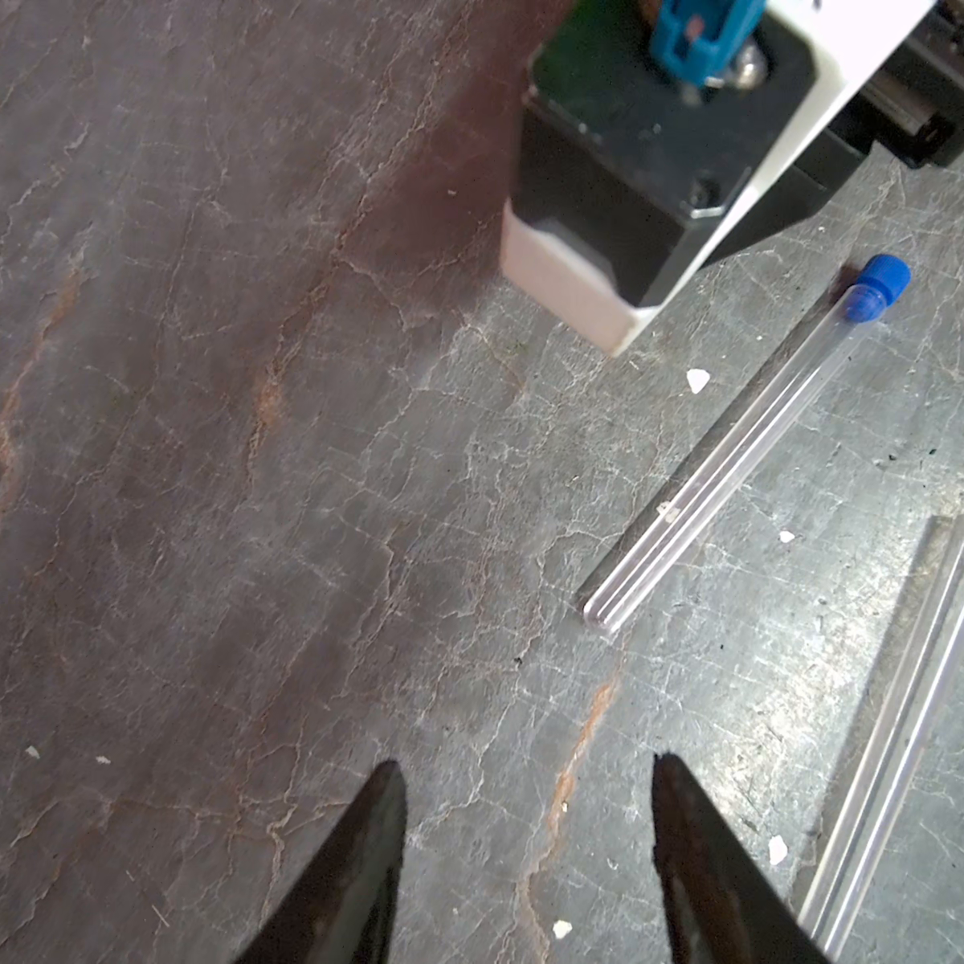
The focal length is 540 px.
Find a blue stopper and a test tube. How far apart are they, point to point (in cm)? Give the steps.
Blue stopper: at (885, 275), depth ≈ 19.2 cm
Test tube: at (688, 510), depth ≈ 20.3 cm
Offset across the image ≈ 10.3 cm
Depth offset = 20.3 - 19.2 = 1.1 cm
Straight-line distance = √(offset across the image² + depth offset²) = √(10.3² + 1.1²) = 10.4 cm
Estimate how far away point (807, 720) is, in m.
0.194
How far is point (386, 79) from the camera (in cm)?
22.8
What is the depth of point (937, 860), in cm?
18.6
